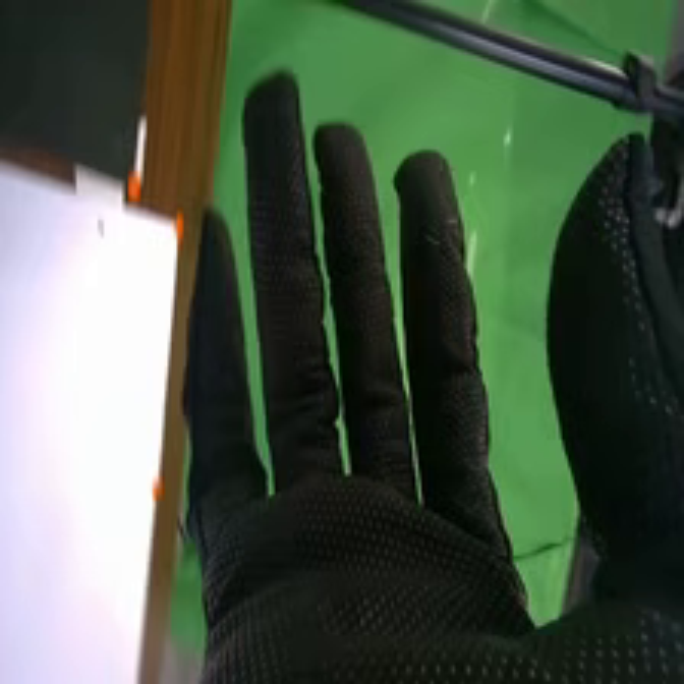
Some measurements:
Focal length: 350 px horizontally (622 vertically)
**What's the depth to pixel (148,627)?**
36.3 centimeters

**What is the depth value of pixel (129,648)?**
33.6 centimeters

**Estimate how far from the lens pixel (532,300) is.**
116.7 centimeters

